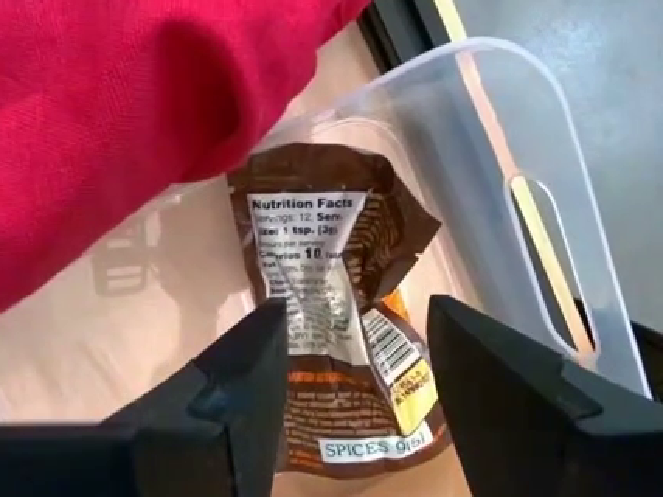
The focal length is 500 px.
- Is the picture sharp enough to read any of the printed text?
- Larger print is readable, but the image is a bit soft and much of the small print is blurred.
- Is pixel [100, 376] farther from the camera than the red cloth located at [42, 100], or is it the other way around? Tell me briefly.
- That would be pixel [100, 376].
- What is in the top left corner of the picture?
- It's a piece of red cloth.
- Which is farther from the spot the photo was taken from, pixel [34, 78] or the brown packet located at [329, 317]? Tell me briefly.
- The brown packet located at [329, 317], I'd say.
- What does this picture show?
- A gripper's two dark fingers reach toward a crumpled brown packet with a nutrition label in a clear plastic bin, with a red cloth at the upper left.
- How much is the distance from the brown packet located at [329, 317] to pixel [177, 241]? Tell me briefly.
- Roughly 0.061 m.
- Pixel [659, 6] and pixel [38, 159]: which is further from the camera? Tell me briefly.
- Pixel [659, 6] is the farther one.
